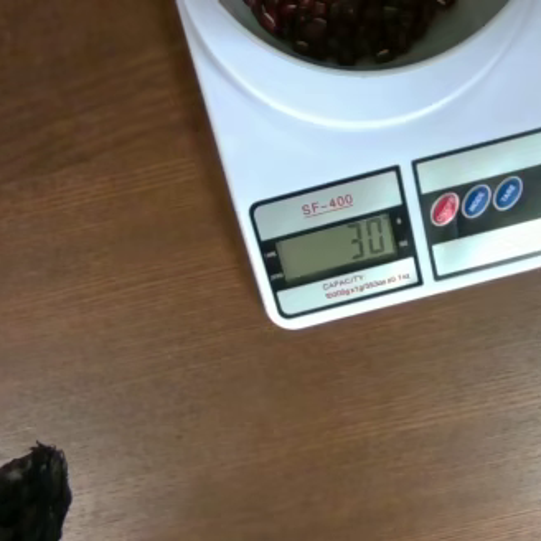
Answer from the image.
For the display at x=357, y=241 to get to the blue button at x=512, y=188, it must be dragged across the image to the right.
For the red button at x=446, y=206 to get to the display, it must be dragged across the image to the left.
The horizontal direction the blue button at x=512, y=188 must move in the image to reach the scale at x=401, y=162 is left.
